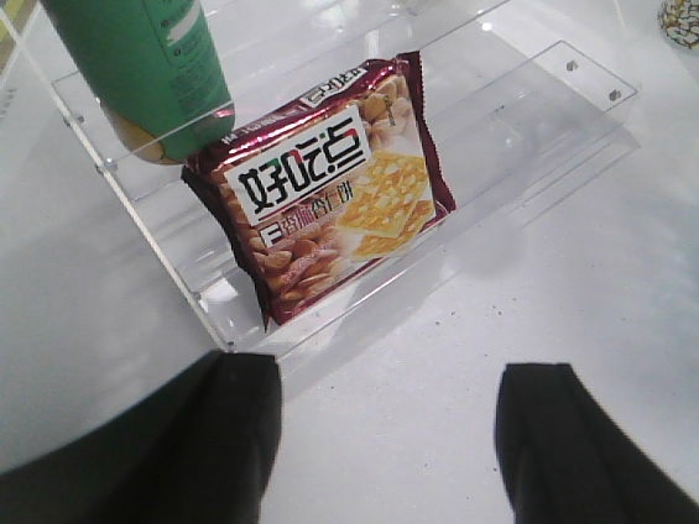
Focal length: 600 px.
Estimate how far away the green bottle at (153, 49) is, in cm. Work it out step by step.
True size ≈ 6.4 cm
Edge pixels: (90, 86), (205, 21)
Apparent size = √((205 − 90)² + (86 − 21)²) = 132 px
Depth = focal length × true size ÷ apparent size = 600 × 6.4 ÷ 132 = 29.1 cm
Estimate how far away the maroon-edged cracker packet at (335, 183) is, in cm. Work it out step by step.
True size ≈ 13.5 cm
Edge pixels: (230, 242), (428, 132)
Apparent size = √((428 − 230)² + (242 − 132)²) = 227 px
Depth = focal length × true size ÷ apparent size = 600 × 13.5 ÷ 227 = 35.7 cm
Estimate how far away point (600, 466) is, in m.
0.085
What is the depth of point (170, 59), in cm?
28.5
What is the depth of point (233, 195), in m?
0.309
